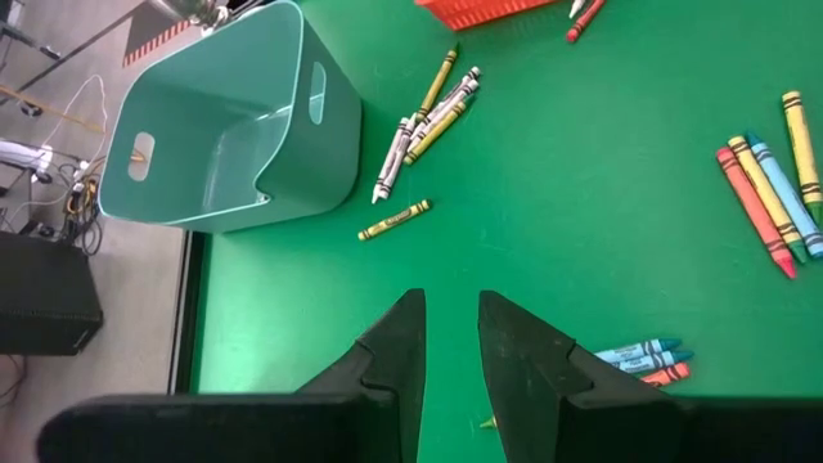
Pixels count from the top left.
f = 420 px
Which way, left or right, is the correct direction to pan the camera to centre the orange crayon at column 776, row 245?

right

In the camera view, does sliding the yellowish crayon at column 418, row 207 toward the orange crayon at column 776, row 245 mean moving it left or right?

right

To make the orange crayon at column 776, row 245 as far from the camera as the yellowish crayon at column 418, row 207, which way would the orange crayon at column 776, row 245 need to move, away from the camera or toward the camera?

away from the camera

